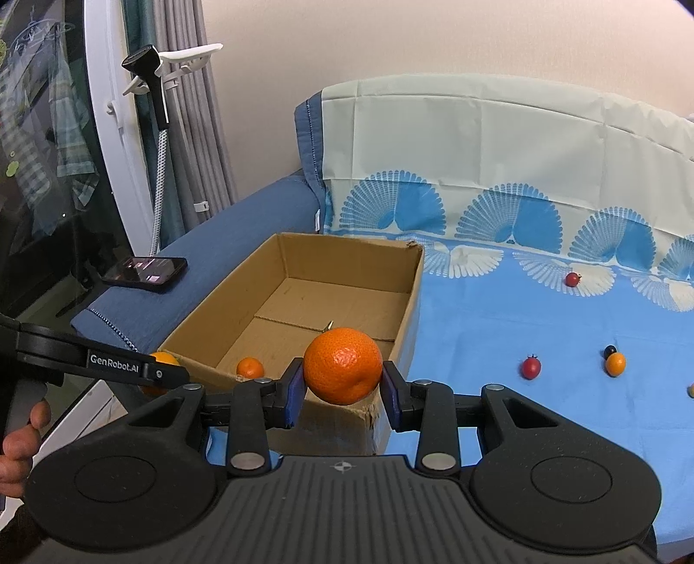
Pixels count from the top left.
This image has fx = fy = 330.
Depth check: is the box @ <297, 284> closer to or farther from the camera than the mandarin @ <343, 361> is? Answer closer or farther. farther
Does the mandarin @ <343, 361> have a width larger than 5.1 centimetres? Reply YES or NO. NO
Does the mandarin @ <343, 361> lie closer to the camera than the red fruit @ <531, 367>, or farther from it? closer
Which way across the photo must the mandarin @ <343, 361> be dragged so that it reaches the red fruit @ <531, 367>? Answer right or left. right
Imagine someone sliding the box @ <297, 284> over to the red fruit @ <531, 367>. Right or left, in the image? right
